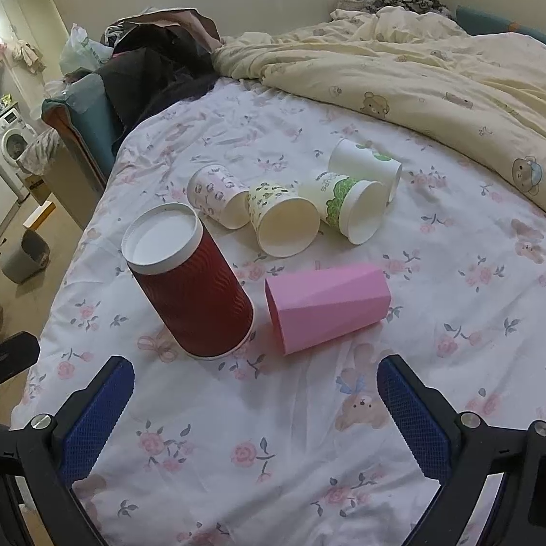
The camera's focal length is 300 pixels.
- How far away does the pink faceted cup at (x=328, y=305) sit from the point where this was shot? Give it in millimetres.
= 214
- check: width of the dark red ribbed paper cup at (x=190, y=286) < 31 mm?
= No.
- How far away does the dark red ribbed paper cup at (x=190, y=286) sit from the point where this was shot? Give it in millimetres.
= 197
